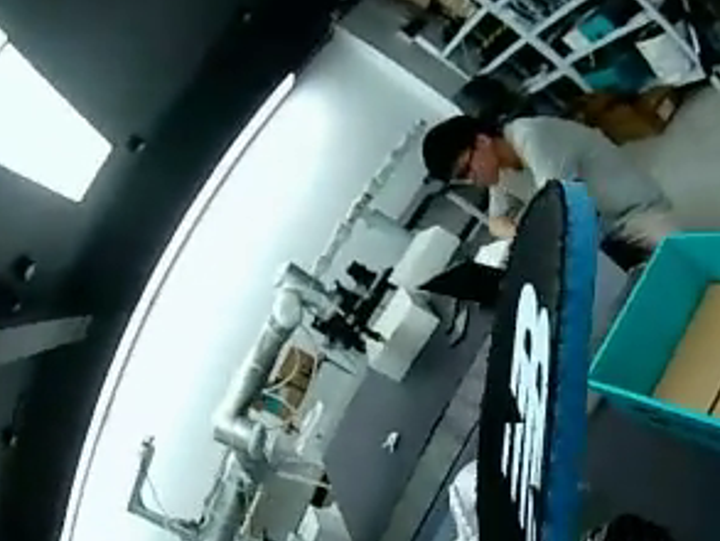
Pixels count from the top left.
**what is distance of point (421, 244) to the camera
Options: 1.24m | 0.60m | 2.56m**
2.56m

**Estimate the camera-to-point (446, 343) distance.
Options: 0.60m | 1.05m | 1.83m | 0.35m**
1.83m

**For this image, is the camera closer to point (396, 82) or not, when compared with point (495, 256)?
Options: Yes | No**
No

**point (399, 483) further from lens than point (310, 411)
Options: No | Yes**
No

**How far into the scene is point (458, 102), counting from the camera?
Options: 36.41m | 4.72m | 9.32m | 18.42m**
4.72m

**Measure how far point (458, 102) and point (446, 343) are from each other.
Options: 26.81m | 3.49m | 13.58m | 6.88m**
3.49m

